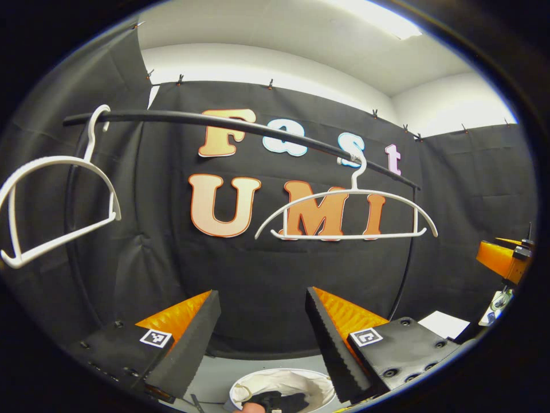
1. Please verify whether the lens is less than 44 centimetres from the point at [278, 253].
no
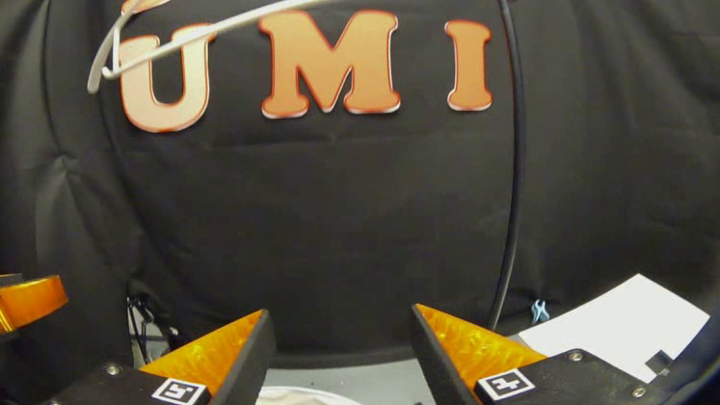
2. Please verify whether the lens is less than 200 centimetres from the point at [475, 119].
yes
